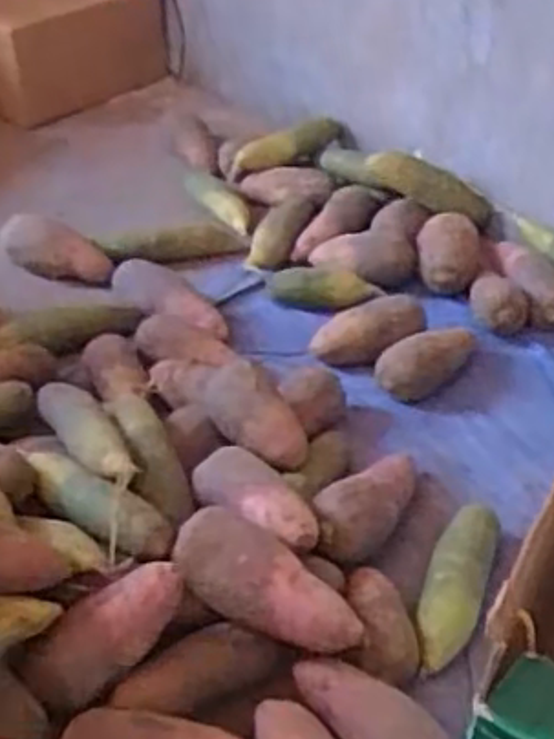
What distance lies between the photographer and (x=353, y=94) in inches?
62.91

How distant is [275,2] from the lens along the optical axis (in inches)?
60.90

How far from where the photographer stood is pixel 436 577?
102.2cm

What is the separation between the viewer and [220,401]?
1099 mm

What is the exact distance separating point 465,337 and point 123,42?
802 millimetres

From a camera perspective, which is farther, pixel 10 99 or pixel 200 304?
pixel 10 99

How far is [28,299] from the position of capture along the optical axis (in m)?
1.394

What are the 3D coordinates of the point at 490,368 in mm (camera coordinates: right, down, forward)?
(277, -1, 1322)

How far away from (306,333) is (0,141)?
571mm

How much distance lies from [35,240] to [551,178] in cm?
69.7

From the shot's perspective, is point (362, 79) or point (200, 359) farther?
point (362, 79)

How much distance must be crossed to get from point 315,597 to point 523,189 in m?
0.758

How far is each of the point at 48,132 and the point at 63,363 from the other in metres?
0.519

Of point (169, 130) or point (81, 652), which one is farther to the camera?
point (169, 130)

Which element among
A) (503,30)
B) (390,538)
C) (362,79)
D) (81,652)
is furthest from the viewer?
(362,79)

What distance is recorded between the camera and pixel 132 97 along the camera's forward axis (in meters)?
1.774

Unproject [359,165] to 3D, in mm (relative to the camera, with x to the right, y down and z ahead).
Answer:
(120, -296, 1488)

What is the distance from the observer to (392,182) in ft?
4.851

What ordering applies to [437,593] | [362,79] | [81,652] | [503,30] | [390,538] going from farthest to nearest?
[362,79] → [503,30] → [390,538] → [437,593] → [81,652]

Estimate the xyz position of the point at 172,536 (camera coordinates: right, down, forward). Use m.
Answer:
(-0.093, 0.151, 0.959)

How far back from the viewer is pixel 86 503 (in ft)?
3.240

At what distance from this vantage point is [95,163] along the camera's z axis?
1567 millimetres

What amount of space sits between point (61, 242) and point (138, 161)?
26.2 cm
